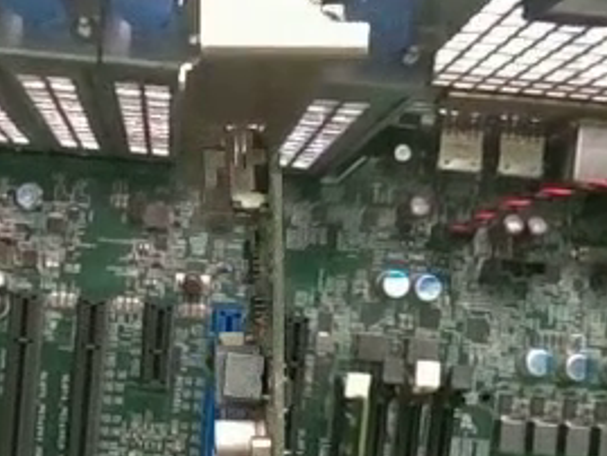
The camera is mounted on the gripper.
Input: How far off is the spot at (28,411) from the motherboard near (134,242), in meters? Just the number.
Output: 0.061
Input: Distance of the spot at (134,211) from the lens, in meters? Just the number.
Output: 0.271
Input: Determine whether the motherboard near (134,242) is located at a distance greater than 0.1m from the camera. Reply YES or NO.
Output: YES
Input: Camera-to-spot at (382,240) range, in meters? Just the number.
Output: 0.282
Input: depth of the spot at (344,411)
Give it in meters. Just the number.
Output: 0.270
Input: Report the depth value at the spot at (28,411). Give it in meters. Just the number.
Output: 0.256
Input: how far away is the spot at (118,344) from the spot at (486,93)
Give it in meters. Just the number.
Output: 0.127
